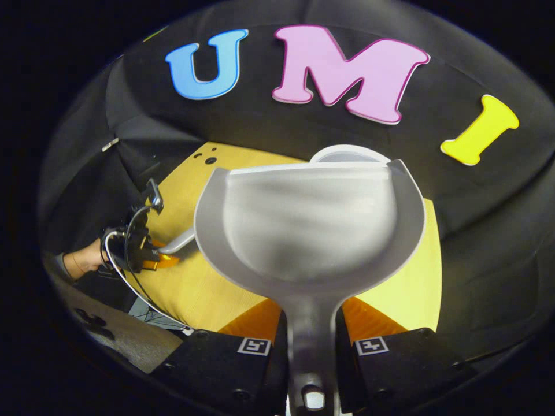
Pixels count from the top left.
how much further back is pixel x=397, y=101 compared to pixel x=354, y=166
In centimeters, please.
Compared with pixel x=354, y=166, pixel x=397, y=101 is farther from the lens by 10.0 cm.
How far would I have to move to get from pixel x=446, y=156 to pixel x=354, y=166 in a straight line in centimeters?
The segment joining pixel x=446, y=156 and pixel x=354, y=166 has a length of 41.0 cm.
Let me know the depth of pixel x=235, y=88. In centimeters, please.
Pixel x=235, y=88 sits 43.4 cm from the camera.
